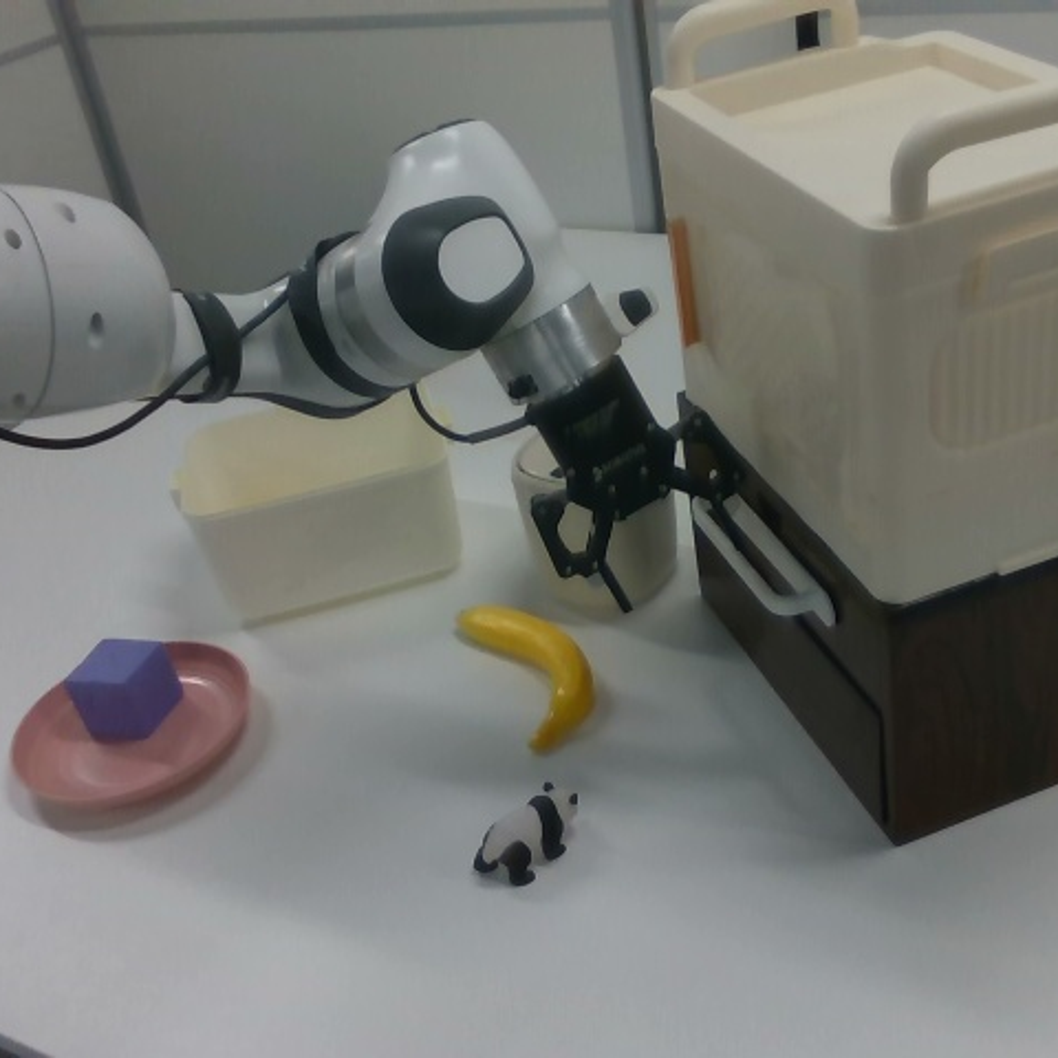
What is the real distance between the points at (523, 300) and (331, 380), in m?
0.13
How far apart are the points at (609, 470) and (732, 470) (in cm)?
8.6
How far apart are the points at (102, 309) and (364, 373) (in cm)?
22.6
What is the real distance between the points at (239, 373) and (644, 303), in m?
0.28
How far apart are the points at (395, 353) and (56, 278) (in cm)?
23.5
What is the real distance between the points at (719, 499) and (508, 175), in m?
0.26
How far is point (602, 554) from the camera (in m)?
0.94
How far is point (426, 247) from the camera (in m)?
0.77
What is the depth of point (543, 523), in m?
0.93
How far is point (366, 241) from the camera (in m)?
0.79
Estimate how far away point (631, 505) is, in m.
0.93
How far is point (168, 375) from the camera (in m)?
0.76
